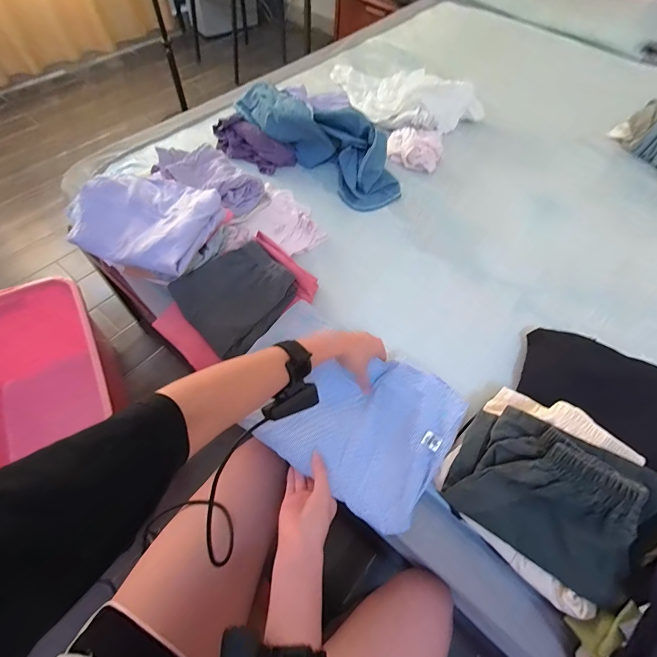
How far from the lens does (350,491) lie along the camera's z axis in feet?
1.63

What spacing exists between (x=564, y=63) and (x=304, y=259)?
61.68 inches

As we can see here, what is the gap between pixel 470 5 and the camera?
136.2cm

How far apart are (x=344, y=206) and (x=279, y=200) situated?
14.4cm

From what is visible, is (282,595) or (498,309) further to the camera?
(498,309)

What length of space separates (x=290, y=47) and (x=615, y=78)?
5.697 ft

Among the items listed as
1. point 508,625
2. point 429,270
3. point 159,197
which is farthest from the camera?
point 429,270

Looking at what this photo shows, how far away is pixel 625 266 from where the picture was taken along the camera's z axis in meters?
0.74

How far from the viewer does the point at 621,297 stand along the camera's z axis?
2.232 feet

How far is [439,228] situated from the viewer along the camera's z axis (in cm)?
76.0

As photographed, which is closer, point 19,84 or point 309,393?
point 309,393

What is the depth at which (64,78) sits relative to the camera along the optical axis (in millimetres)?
1891

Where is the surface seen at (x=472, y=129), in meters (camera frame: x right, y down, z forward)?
(0.383, -0.529, 0.961)

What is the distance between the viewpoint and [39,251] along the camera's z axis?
141.2cm

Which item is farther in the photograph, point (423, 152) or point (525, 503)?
point (423, 152)

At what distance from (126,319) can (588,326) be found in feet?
4.51

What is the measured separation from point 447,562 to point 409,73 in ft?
3.61

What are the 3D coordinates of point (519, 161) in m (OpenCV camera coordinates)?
(0.471, -0.411, 0.892)

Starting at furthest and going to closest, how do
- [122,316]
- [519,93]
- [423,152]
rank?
[519,93] → [122,316] → [423,152]

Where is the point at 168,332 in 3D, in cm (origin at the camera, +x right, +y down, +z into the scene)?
(-25.4, 0.7, 57.5)

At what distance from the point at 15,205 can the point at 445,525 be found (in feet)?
6.39

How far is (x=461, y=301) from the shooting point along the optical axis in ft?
2.25

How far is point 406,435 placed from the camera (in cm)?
51.0
